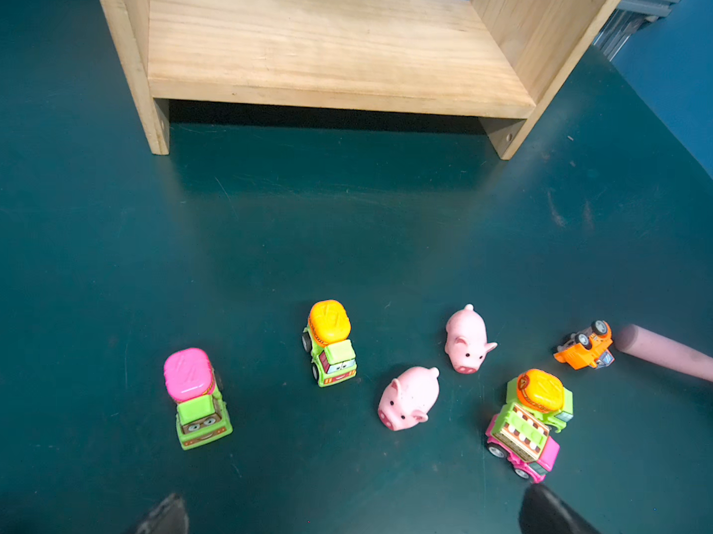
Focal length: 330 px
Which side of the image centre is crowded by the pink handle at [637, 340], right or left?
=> right
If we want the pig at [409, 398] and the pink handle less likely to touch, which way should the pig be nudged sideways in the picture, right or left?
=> left
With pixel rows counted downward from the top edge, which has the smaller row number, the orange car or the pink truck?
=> the orange car
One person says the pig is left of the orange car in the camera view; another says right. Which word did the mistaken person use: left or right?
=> right
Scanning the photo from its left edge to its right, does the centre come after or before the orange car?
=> before
